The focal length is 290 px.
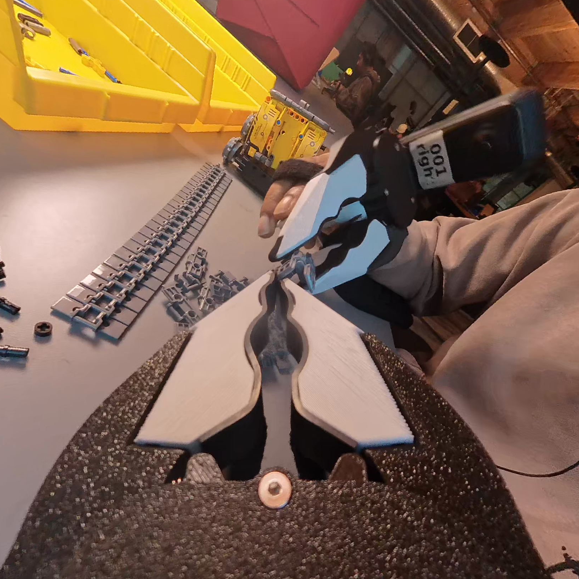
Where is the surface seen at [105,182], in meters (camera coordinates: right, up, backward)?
(-0.160, 0.092, -0.252)

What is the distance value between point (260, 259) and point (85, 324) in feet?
0.62

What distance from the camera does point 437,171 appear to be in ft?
0.75

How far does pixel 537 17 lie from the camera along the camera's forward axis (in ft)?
13.89

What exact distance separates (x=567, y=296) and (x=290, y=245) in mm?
266

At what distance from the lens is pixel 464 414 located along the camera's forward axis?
0.862 feet

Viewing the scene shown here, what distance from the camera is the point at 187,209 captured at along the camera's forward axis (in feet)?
0.96

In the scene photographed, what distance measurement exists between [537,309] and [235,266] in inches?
11.31

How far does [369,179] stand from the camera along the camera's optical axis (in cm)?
21.5

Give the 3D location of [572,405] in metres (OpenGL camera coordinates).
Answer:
(0.203, -0.084, -0.206)

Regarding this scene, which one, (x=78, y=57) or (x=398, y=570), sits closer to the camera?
(x=398, y=570)

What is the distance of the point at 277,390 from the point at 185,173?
10.68 inches

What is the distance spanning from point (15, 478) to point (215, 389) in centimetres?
10.8

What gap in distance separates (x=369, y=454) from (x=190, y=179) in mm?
343

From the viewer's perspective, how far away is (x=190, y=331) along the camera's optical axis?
9.5cm

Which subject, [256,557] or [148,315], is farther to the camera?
[148,315]

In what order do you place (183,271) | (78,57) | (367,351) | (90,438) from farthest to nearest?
(78,57)
(183,271)
(367,351)
(90,438)

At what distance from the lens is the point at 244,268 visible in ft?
0.96

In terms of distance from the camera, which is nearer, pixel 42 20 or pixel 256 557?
pixel 256 557

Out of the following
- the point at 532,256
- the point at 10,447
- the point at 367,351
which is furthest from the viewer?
the point at 532,256

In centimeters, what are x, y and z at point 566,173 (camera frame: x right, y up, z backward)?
(466.3, 194.0, -511.2)

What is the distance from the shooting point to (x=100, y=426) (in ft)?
0.21

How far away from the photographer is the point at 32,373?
133 millimetres
